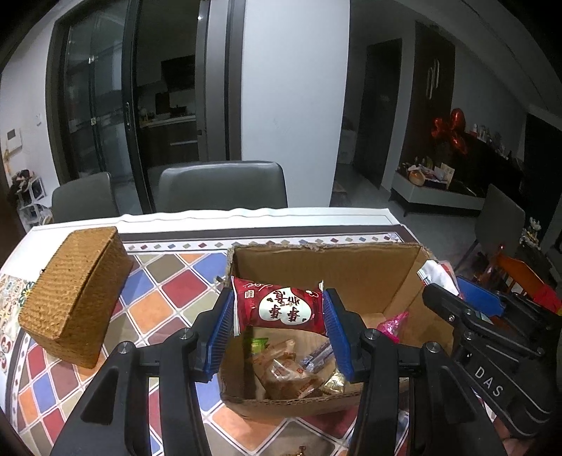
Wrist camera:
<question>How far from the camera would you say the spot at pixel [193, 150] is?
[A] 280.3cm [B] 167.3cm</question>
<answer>A</answer>
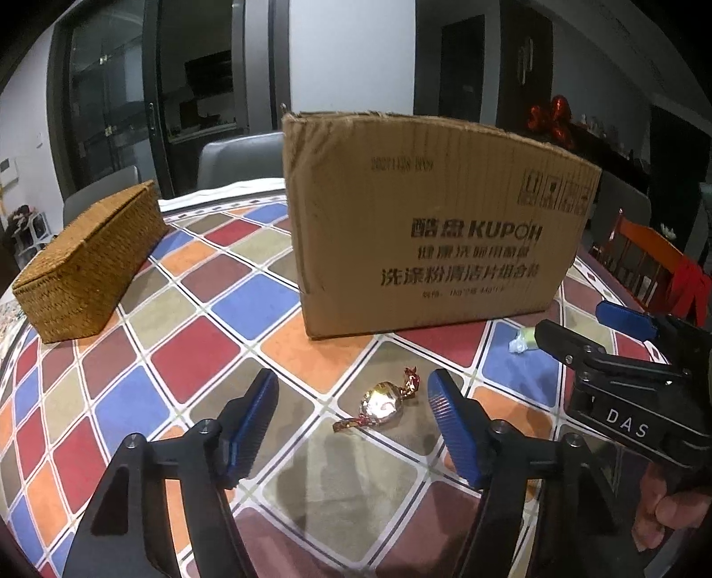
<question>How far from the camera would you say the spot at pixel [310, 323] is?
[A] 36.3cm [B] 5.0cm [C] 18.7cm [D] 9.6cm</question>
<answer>C</answer>
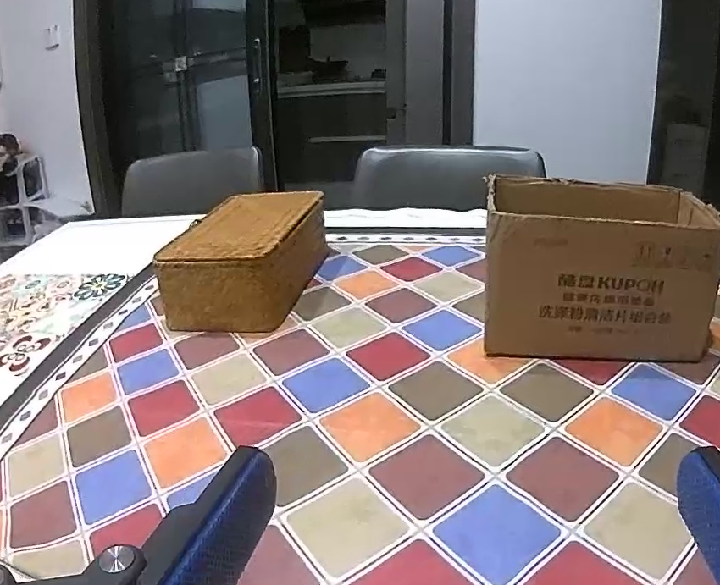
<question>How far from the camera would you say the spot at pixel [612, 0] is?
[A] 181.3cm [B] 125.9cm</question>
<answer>B</answer>
